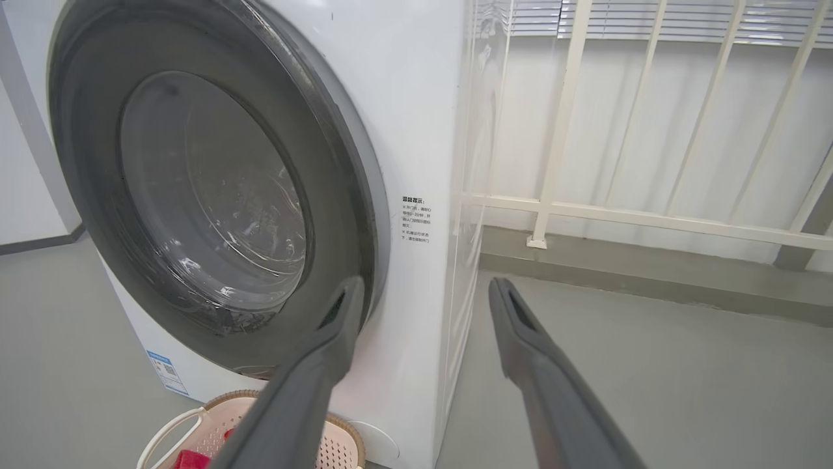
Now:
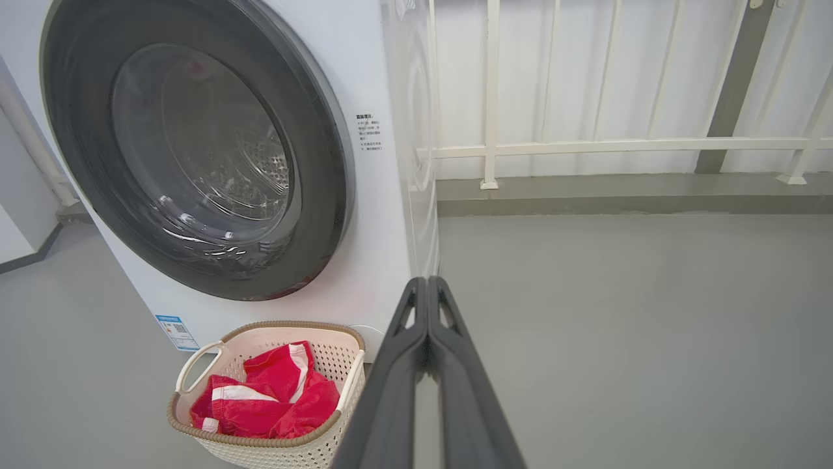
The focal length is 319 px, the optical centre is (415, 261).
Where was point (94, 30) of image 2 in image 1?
[105, 47]
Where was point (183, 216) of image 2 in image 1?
[187, 262]
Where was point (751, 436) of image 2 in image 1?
out of view
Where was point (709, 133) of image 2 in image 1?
[803, 228]
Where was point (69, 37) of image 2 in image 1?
[77, 51]
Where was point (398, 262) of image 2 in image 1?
[423, 364]
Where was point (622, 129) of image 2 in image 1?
[698, 206]
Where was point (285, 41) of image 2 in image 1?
[325, 95]
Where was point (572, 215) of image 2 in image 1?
[627, 293]
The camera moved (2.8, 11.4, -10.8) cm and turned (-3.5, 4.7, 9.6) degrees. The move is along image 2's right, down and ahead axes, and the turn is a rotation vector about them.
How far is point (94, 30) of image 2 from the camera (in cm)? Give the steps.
Same point in image 1: (105, 47)
Lens distortion: too large to triangulate
Estimated depth ≈ 38.4 cm
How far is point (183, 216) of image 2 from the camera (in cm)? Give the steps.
Same point in image 1: (187, 262)
Lens distortion: small
Corrected for the turn = (187, 262) rotated by (3.5, -4.7, -9.6) degrees = (148, 285)
Parallax in y = 285 - 216 = 69 px
Pixels from centre = 285 - 261 = 24 px
Depth = (focal length × move down - pixels from centre × move ahead) / parallax = (319 × 11.4 - 24 × (-10.8)) / 69 = (3636.6 - (-259.2)) / 69 = 3895.8 / 69 = 56.5 cm
